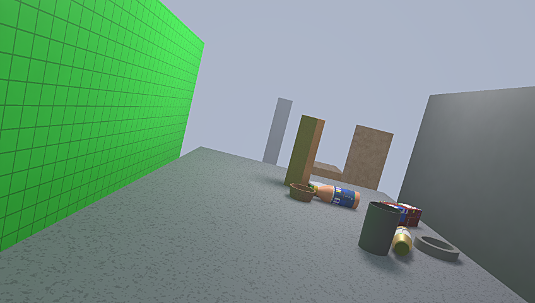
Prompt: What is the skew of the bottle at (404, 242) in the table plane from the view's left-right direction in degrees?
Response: 68 degrees

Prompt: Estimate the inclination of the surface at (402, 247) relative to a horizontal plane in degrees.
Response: 90 degrees

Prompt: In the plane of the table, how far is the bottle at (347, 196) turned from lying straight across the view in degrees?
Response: 1 degree

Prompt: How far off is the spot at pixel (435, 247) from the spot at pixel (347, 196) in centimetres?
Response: 31 centimetres

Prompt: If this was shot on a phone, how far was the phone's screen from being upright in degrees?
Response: 7 degrees

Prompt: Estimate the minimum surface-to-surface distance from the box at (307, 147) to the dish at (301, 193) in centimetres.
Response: 7 centimetres

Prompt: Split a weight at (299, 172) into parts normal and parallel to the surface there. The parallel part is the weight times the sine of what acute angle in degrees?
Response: 90 degrees

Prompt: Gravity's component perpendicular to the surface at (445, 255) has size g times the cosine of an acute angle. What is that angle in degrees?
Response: 89 degrees

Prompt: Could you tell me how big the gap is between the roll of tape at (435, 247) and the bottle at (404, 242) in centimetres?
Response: 2 centimetres

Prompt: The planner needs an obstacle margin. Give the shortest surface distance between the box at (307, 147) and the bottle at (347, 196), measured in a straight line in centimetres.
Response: 6 centimetres

